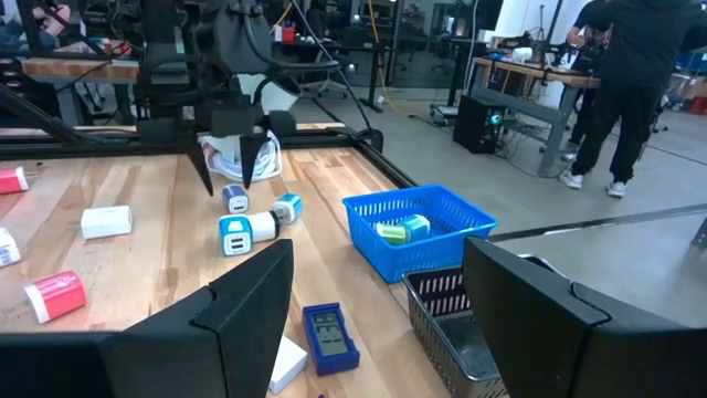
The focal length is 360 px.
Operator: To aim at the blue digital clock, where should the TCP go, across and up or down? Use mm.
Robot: Slide 25 millimeters to the left and 166 millimeters down.
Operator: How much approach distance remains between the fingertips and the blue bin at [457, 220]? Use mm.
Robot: Approx. 328 millimeters.
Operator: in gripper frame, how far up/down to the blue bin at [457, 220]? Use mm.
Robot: In the end effector's frame, the vertical correction needed to align with the blue bin at [457, 220] is 133 millimeters down.
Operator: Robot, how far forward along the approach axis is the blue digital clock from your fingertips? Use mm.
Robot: Around 135 millimeters to go.
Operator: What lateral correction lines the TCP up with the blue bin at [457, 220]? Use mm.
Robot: 125 millimeters to the right to line up with the blue bin at [457, 220].
